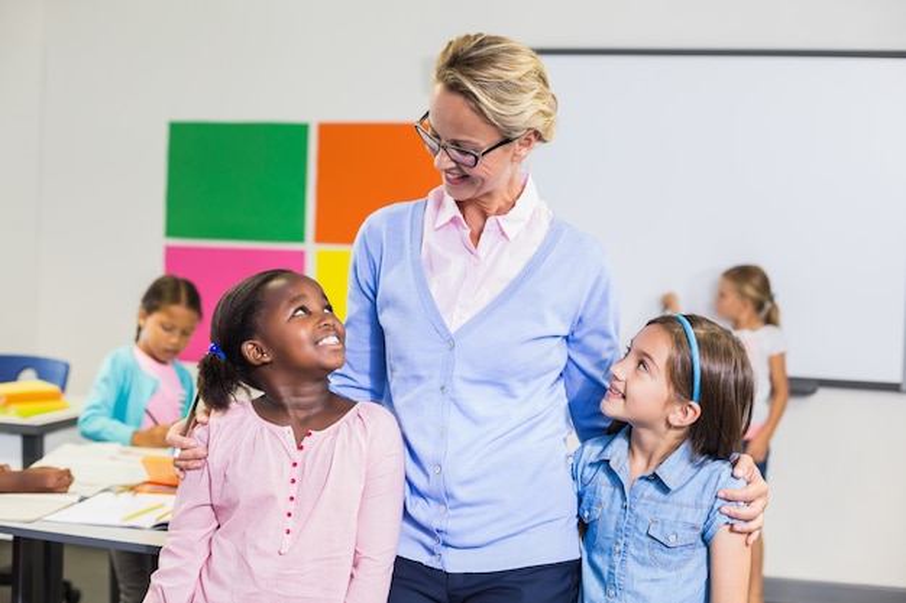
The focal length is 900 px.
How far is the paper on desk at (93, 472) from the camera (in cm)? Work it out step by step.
Opposite edges: (44, 456), (167, 455)
Real size ~ 32.7 cm
Apparent size = sqrt((167 - 44)**2 + (456 - 455)**2) = 123 px
Distance from the camera = focal length * real size / apparent size = 900 * 32.7 / 123 = 239.3 cm
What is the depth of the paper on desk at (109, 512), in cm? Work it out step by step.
Opposite edges: (45, 517), (169, 523)
Real size ~ 27.3 cm
Apparent size = sqrt((169 - 45)**2 + (523 - 517)**2) = 124 px
Distance from the camera = focal length * real size / apparent size = 900 * 27.3 / 124 = 198.1 cm
